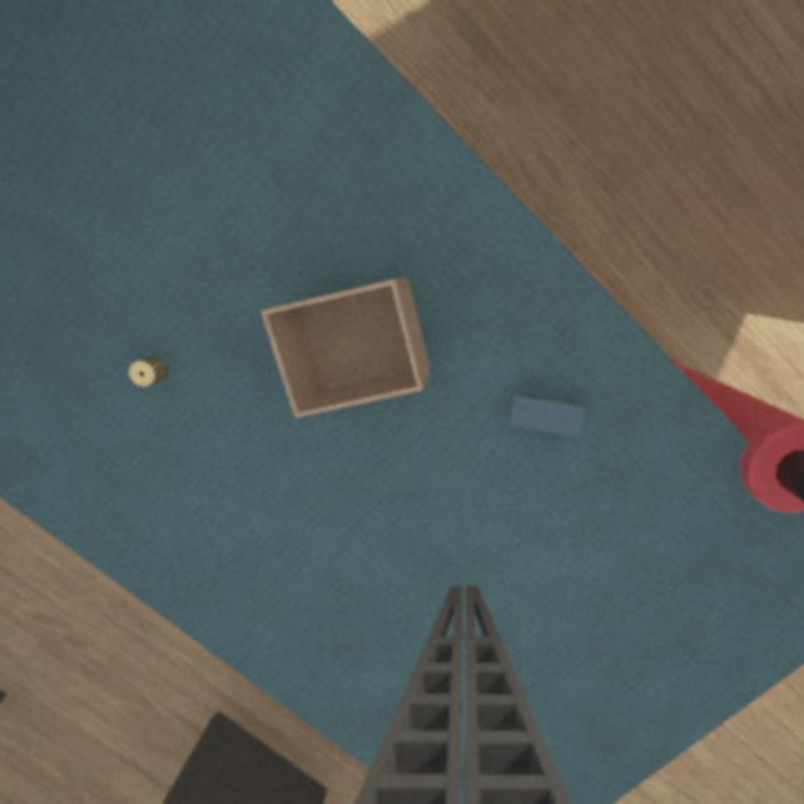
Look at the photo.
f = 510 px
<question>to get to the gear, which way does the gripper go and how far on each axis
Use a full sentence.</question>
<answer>To bring the fingertips to the gear, the gripper must move 28.7 centimetres to the left, 0.1 centimetres up and 31.3 centimetres forward.</answer>
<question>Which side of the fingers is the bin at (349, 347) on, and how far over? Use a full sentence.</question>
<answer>Seen from the wrist camera, the bin is offset from the fingertips by 10.9 centimetres to the left.</answer>
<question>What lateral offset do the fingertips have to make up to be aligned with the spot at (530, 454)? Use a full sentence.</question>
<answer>Measured left/right from the fingertips, the spot at (530, 454) sits 6.3 centimetres to the right.</answer>
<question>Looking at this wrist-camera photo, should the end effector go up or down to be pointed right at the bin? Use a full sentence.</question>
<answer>To face the bin head-on, the arm should shift in its camera frame up.</answer>
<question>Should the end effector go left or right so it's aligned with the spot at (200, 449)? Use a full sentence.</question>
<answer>From the hand's current position, the spot at (200, 449) is to the left.</answer>
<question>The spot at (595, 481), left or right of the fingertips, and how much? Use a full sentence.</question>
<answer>Lining my fingers up with the spot at (595, 481) takes a sideways move of 12.9 centimetres to the right.</answer>
